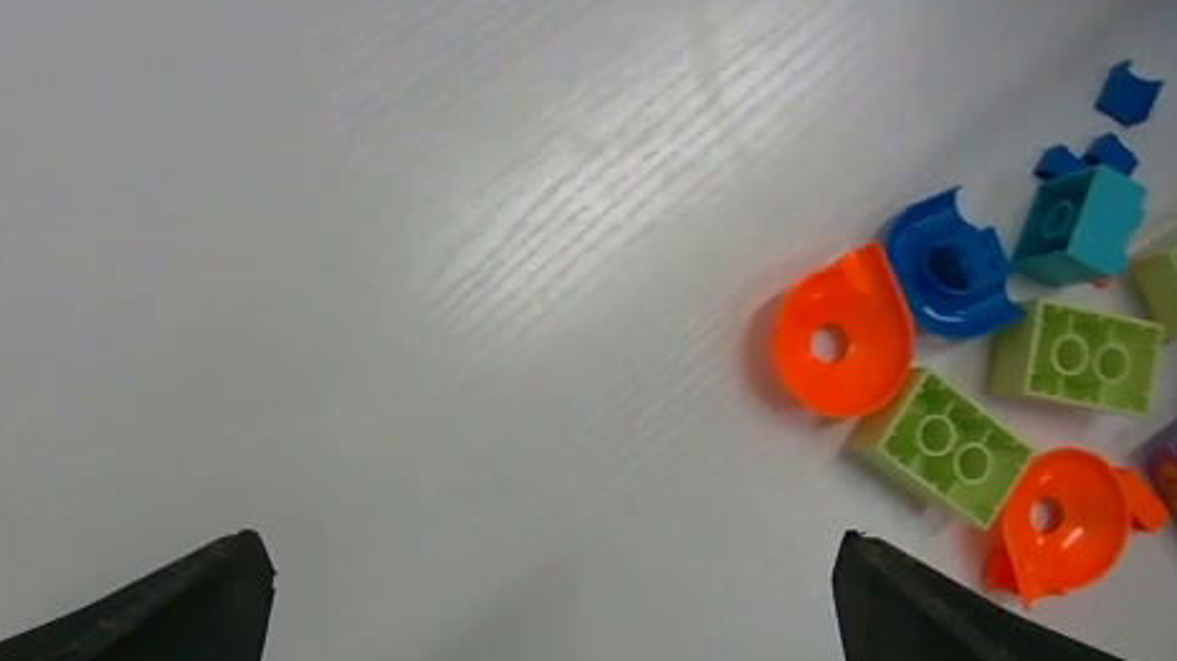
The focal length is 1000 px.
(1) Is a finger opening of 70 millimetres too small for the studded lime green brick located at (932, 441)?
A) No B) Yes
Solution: A) No
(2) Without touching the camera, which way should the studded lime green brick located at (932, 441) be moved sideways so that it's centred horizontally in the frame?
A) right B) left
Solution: B) left
